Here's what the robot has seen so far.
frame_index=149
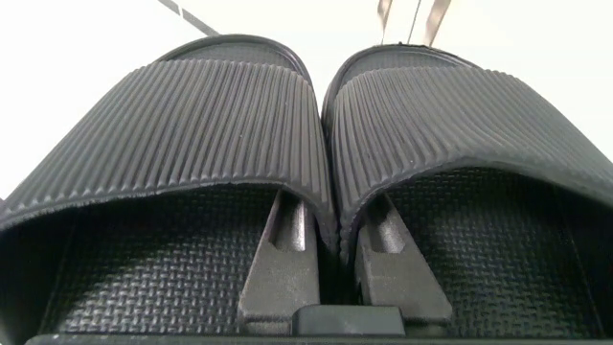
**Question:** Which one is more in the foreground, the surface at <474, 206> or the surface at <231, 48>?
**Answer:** The surface at <474, 206>.

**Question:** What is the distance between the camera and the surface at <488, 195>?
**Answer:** 10.6 centimetres.

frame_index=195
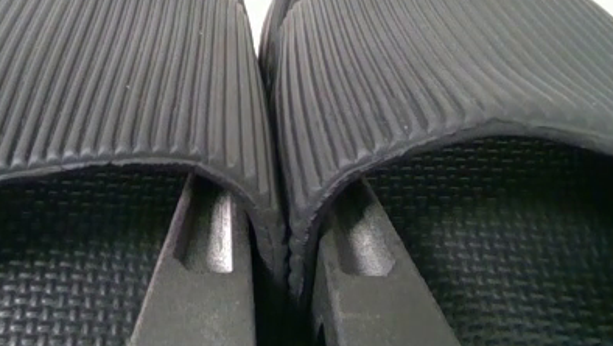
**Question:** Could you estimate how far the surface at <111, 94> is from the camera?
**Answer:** 7.0 centimetres.

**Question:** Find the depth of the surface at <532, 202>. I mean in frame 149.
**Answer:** 10.2 centimetres.

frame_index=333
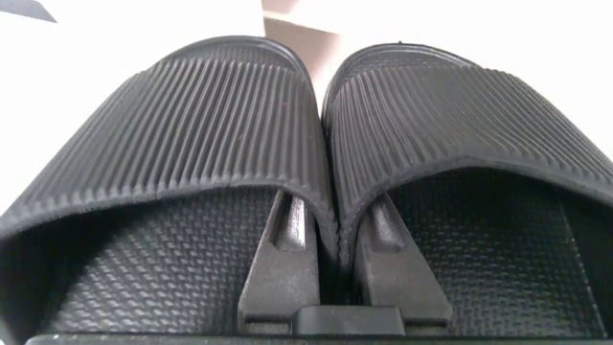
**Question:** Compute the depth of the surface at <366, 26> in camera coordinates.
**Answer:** 41.1 centimetres.

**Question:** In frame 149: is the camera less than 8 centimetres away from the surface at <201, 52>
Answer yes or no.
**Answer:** No.

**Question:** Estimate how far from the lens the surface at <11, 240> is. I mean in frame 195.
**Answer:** 8.9 centimetres.

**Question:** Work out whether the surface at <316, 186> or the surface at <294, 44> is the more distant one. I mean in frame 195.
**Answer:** The surface at <294, 44>.

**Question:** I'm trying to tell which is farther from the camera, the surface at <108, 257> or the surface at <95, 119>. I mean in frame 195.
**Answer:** The surface at <108, 257>.

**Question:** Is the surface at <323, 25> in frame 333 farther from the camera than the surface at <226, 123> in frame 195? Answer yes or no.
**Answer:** Yes.

